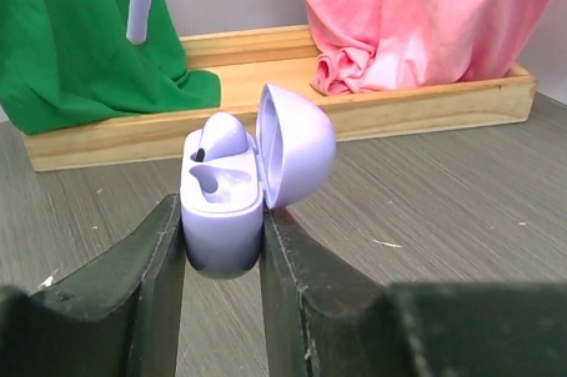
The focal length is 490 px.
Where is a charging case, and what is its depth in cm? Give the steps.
Location: (287, 161)
Edges: (185, 242), (307, 100)
Apparent size = √((307 - 185)² + (242 - 100)²) = 187 px
True size ≈ 4.6 cm
Depth = focal length × true size / apparent size = 490 × 4.6 / 187 = 12.1 cm
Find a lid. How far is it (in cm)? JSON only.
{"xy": [295, 136], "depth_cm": 11.3}
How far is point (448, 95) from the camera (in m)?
0.532
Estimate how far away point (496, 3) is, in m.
0.480
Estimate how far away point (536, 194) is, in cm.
45.8
